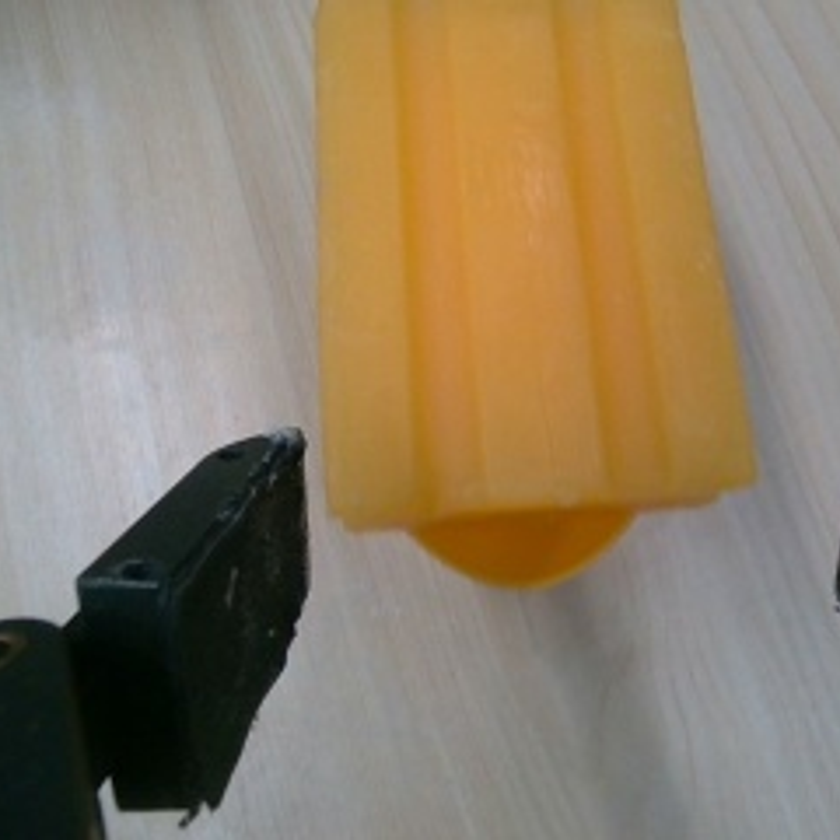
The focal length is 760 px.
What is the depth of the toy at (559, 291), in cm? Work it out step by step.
Actual size: about 7.0 cm
Edges: (319, 295), (724, 289)
Size in the image = sqrt((724 - 319)^2 + (295 - 289)^2) = 405 px
Distance from the camera = focal length * actual size / size in the image = 760 * 7.0 / 405 = 13.1 cm
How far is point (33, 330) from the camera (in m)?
0.214
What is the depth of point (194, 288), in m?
0.220
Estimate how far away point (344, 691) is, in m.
0.194
